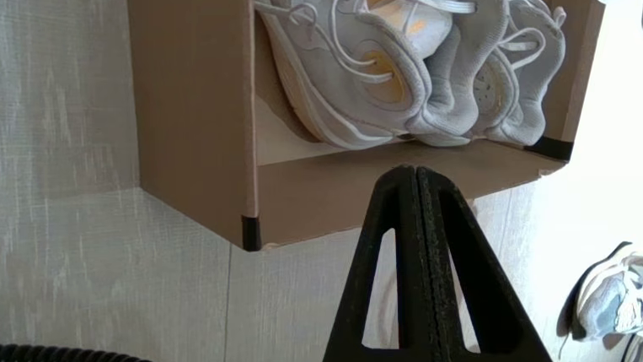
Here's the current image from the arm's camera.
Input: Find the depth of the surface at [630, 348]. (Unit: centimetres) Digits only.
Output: 109.0
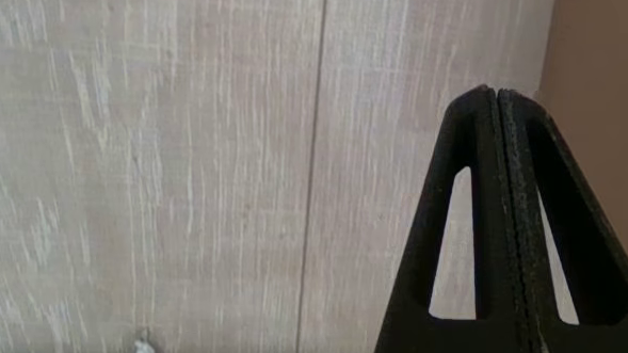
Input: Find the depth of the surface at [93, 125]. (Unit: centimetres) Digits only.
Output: 28.3
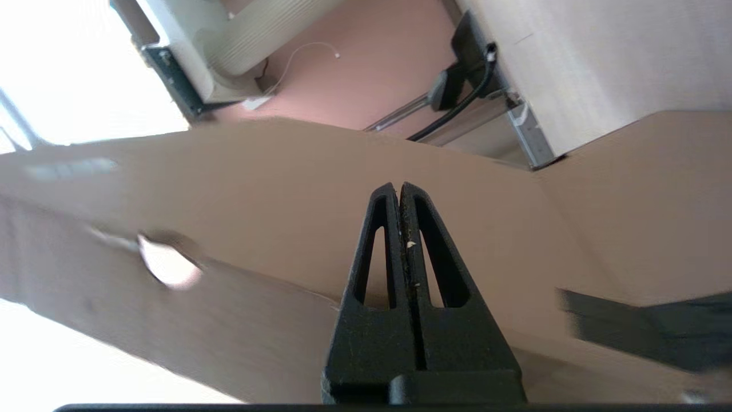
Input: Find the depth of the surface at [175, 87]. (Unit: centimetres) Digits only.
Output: 104.6
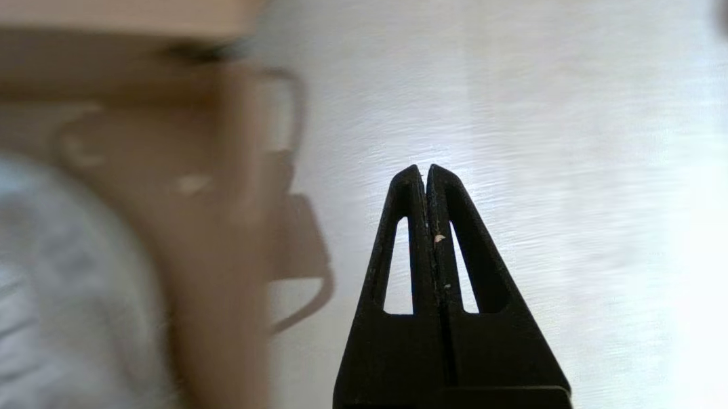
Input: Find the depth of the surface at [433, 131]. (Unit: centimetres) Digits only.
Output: 25.2
